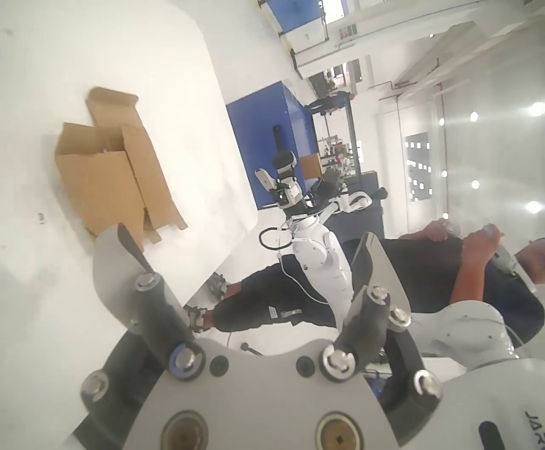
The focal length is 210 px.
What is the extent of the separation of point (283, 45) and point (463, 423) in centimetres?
646.0

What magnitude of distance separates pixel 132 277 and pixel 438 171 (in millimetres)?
7819

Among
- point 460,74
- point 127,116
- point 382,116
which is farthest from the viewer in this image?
point 382,116

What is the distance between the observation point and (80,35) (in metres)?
0.246

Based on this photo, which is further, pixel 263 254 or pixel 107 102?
pixel 263 254

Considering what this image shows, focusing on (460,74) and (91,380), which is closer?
(91,380)

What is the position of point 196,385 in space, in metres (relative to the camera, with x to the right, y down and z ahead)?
(-0.018, 0.042, 0.051)

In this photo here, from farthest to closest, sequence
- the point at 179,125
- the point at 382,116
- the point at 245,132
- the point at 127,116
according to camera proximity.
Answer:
the point at 382,116
the point at 245,132
the point at 179,125
the point at 127,116

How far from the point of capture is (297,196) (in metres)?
0.458

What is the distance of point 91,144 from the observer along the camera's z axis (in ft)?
0.771

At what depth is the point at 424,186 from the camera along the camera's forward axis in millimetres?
5900

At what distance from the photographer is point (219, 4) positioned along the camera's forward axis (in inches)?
85.10

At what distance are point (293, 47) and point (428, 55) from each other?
146.95 inches

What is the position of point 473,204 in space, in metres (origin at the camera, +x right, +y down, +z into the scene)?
(5.304, -0.520, 4.855)

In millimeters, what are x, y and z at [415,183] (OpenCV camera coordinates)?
(4554, -1259, 5978)

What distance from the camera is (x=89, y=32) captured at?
0.843 ft

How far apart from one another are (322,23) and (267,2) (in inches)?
64.62

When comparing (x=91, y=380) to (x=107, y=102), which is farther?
(x=107, y=102)

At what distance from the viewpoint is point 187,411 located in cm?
4.6

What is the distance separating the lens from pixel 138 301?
0.069m

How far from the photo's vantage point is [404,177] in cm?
605.2

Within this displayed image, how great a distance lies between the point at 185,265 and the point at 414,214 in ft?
23.806

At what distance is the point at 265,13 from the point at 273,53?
69.7cm
